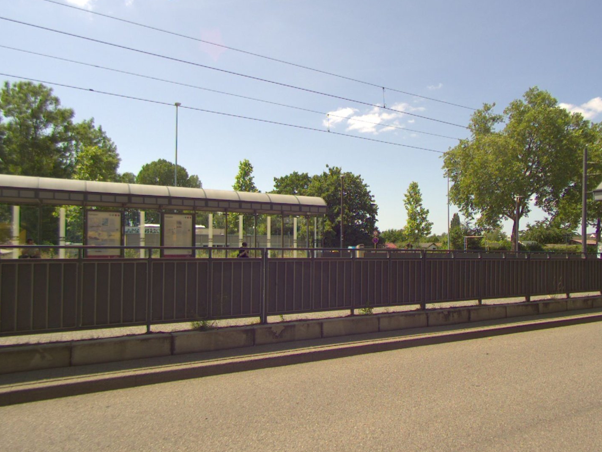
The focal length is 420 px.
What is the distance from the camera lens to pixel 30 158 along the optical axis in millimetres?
41236

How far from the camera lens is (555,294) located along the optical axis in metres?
8.95

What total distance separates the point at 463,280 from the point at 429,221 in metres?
38.8

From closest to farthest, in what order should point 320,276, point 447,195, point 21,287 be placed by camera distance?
point 21,287
point 320,276
point 447,195

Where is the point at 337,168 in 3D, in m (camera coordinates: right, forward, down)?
(6.58, 73.60, -9.75)

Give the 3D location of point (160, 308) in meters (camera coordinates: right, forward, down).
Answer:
(-1.60, 4.75, 0.91)

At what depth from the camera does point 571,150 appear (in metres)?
45.8

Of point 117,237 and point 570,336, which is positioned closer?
point 570,336

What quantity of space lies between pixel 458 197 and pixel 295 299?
50907 mm

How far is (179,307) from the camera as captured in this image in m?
4.91

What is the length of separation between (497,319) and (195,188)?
12.4 meters

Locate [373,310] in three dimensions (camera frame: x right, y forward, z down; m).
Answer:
(1.17, 6.64, 1.31)

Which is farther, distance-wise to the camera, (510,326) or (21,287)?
(510,326)

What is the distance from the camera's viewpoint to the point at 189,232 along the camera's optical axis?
17.7 m

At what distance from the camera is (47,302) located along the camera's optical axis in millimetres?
4245

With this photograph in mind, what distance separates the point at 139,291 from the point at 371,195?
236ft

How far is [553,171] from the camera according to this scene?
43950 millimetres

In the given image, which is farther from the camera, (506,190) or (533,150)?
(533,150)

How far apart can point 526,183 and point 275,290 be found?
51054 millimetres

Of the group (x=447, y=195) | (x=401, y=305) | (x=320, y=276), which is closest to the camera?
(x=320, y=276)

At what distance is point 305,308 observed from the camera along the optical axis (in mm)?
5790

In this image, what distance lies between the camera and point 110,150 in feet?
153

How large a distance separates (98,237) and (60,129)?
1288 inches
